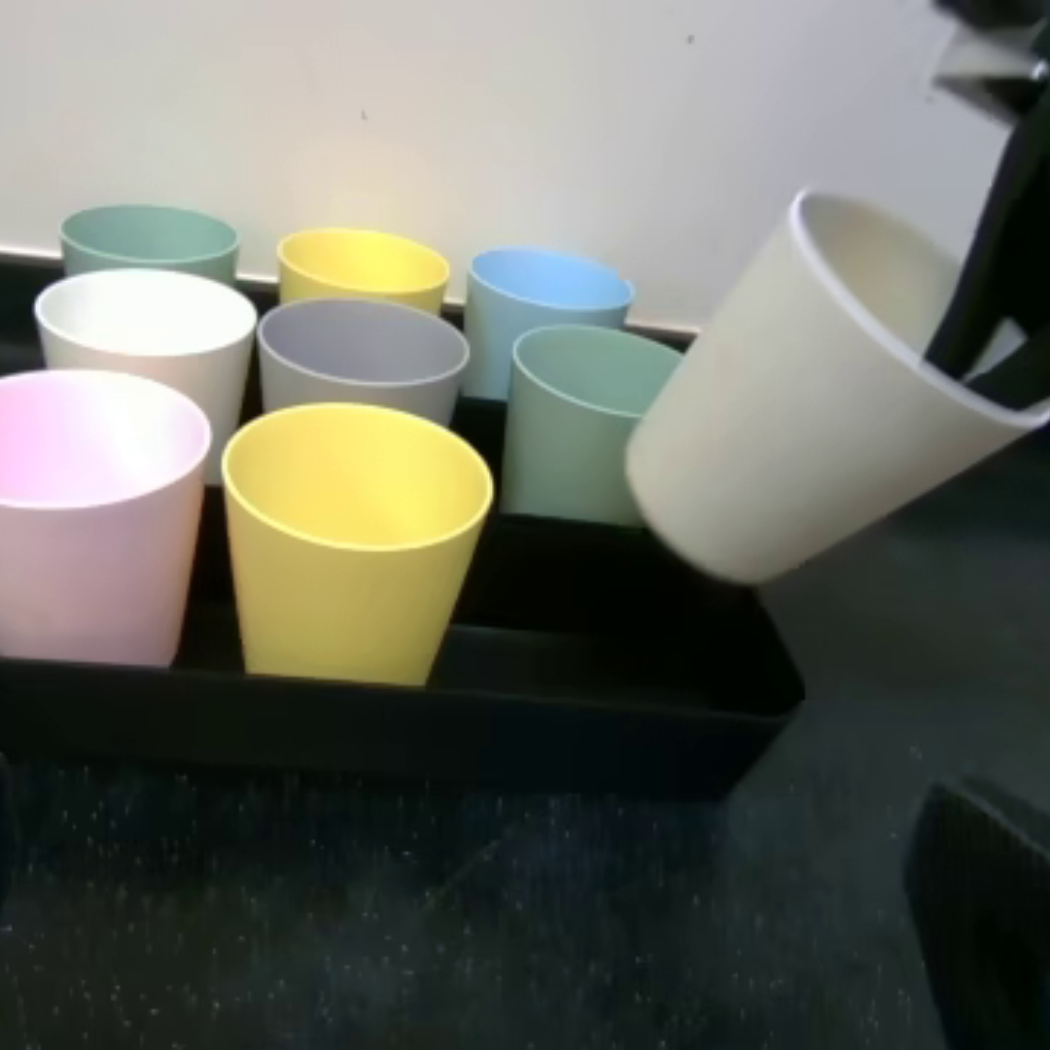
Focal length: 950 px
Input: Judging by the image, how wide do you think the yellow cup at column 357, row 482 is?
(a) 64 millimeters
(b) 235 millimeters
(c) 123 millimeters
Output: a
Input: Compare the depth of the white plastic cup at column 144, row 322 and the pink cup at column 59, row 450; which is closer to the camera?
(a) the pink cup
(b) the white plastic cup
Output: a
